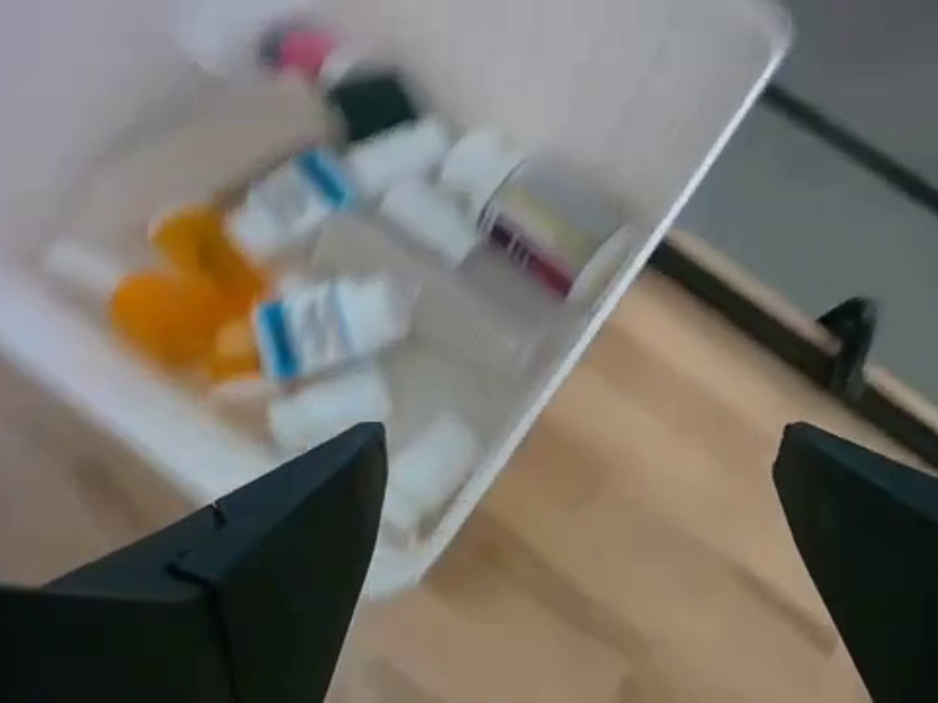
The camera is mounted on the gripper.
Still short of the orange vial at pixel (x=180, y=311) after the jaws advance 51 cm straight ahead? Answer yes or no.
No
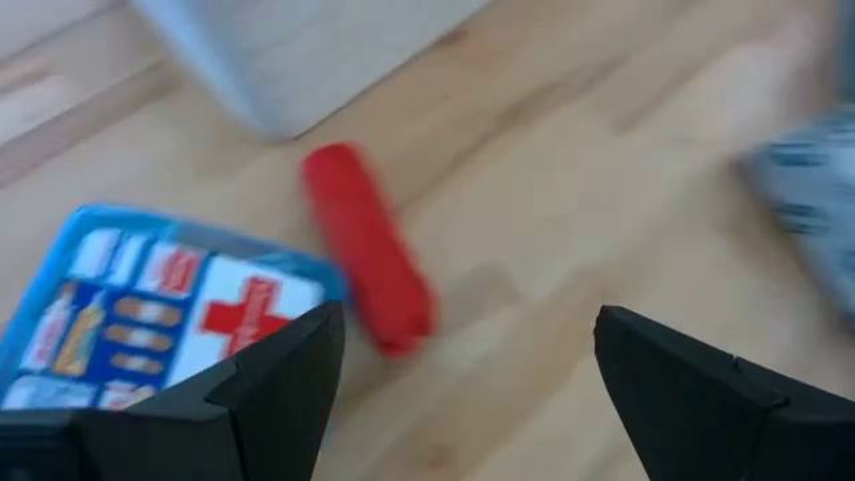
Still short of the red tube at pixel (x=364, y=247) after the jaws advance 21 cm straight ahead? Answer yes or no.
No
